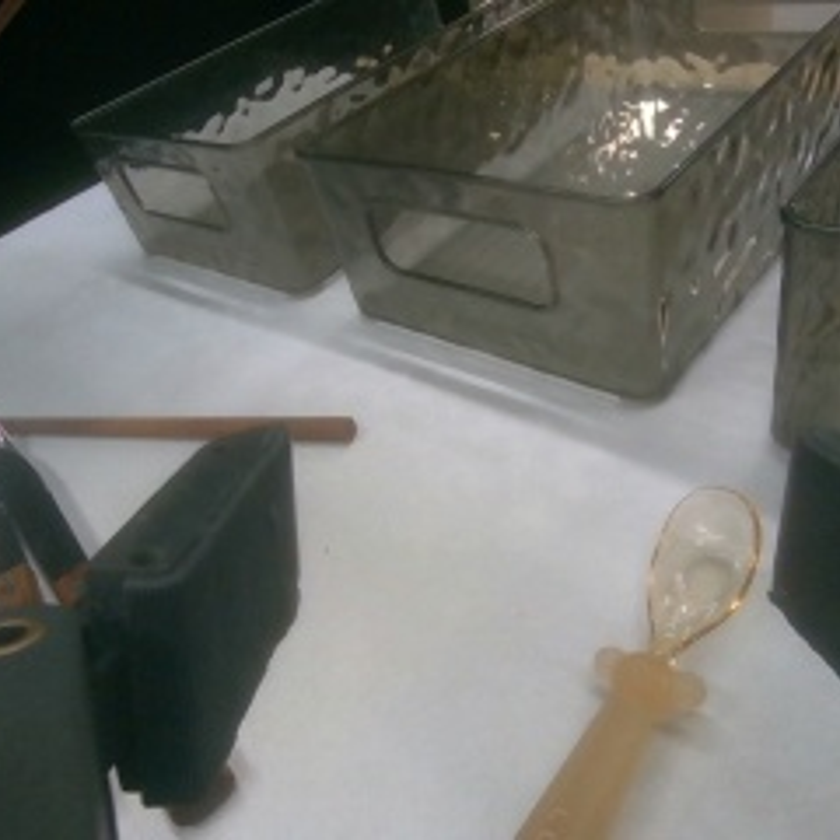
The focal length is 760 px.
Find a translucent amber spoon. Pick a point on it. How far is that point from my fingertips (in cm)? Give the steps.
Where the fingertips would meet: at (528, 464), depth ≈ 11.2 cm
Translucent amber spoon: at (680, 614), depth ≈ 19.8 cm
Forward = object depth - fingertip depth = 19.8 - 11.2 = 8.6 cm
Right of the fingertips ≈ 4.7 cm
Down from the fingertips ≈ 4.4 cm
Total distance = √(forward² + right² + down²) = √(8.6² + 4.7² + 4.4²) = 10.7 cm
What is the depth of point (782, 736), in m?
0.171
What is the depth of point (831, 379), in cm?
20.1
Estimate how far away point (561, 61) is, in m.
0.407
